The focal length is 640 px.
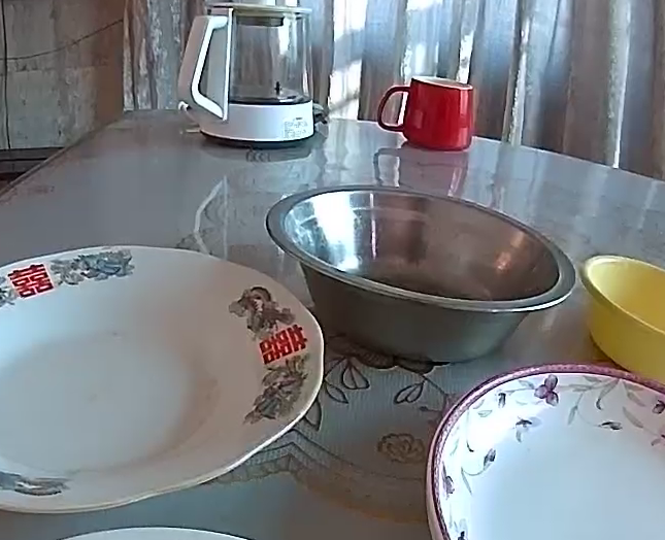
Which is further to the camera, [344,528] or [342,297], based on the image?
[342,297]

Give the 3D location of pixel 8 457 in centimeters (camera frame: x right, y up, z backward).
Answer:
(-12.8, -7.1, -22.0)

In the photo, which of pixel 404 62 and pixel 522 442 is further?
pixel 404 62

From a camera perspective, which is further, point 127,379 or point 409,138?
point 409,138

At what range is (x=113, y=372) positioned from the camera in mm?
284

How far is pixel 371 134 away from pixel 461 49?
3.865 ft

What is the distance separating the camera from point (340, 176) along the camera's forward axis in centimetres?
64.0

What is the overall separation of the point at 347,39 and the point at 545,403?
5.667 ft

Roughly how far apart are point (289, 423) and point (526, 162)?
27.18 inches

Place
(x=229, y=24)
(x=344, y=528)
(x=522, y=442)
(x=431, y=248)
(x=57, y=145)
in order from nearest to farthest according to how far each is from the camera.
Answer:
(x=344, y=528) < (x=522, y=442) < (x=431, y=248) < (x=229, y=24) < (x=57, y=145)

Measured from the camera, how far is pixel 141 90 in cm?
192.3

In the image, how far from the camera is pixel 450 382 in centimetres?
32.1

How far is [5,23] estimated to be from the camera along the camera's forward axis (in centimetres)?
190.4

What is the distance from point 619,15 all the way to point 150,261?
5.944ft

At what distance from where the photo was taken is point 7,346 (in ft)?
0.920

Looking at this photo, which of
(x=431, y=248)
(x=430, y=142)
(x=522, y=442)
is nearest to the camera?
(x=522, y=442)

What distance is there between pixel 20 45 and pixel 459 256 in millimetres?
2072

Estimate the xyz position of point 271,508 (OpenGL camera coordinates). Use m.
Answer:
(-0.022, -0.089, -0.226)

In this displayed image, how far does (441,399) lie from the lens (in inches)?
12.12

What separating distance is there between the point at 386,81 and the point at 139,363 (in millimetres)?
1723

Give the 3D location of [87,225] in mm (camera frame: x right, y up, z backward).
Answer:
(-190, 41, -476)

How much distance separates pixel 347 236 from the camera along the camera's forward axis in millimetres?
396

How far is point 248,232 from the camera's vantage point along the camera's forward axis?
0.480 meters
